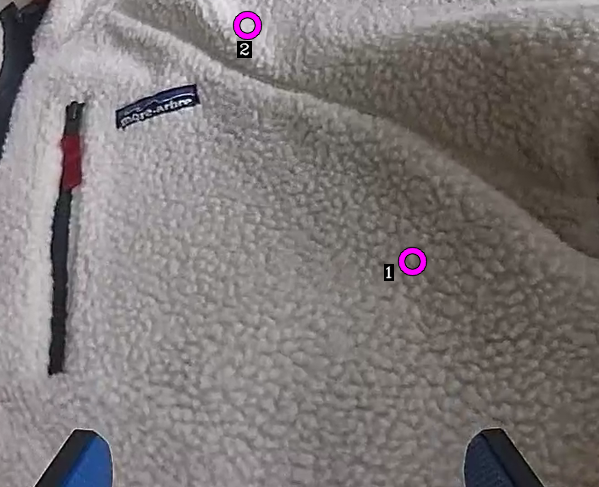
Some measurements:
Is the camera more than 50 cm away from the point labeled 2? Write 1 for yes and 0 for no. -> 0
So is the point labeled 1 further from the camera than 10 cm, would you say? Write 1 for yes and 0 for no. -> 1
